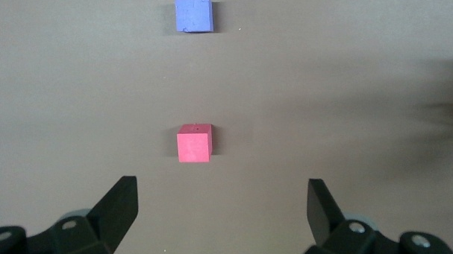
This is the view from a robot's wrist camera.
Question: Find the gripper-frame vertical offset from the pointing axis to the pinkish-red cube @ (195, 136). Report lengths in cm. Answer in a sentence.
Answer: The gripper's vertical error to the pinkish-red cube @ (195, 136), expressed in its own frame, is 7.0 centimeters down.

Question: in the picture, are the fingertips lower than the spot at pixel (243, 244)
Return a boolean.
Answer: False.

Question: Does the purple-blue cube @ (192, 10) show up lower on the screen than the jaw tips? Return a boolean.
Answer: False.

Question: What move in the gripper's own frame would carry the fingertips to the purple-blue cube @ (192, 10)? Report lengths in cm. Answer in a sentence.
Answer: The gripper-frame move from the fingertips to the purple-blue cube @ (192, 10) is 7.7 centimeters left, 16.7 centimeters up and 37.2 centimeters forward.

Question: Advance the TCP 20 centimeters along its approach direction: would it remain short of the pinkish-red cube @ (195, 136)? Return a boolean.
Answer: True

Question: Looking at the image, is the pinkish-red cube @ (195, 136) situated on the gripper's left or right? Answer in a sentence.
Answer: To grasp the pinkish-red cube @ (195, 136), the jaws have to slide left.

